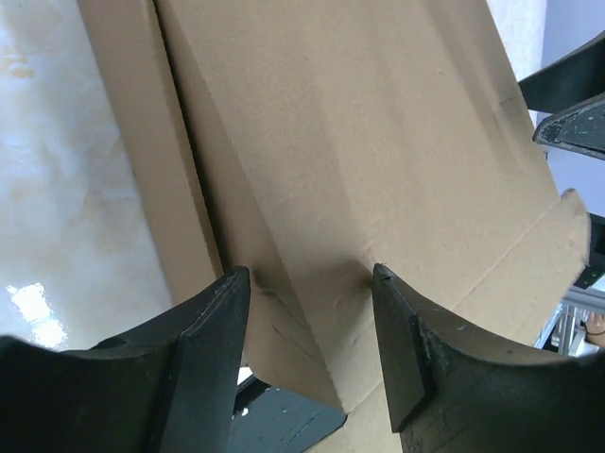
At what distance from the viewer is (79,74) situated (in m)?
0.16

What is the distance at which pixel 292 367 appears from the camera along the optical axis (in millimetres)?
148

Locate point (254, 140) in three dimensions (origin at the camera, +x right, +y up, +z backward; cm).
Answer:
(-1.9, 3.1, -13.0)

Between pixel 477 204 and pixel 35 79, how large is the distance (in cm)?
22.6

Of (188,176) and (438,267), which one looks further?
(438,267)

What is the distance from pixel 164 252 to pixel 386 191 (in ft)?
0.38

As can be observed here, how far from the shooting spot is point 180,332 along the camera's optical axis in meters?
0.08

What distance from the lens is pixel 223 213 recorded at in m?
0.14

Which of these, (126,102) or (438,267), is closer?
(126,102)

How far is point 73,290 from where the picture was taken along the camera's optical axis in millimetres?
176

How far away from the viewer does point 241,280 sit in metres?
0.13

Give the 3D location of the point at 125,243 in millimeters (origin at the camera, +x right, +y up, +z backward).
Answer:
(-94, -9, -190)

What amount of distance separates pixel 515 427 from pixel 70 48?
0.655 feet

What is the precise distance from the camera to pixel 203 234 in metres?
0.15

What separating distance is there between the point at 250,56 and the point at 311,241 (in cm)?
7.1

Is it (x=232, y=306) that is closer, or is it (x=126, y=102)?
(x=232, y=306)

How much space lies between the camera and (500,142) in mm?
241

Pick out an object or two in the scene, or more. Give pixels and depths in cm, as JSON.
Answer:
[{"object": "paper box", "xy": [359, 142], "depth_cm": 16.2}]
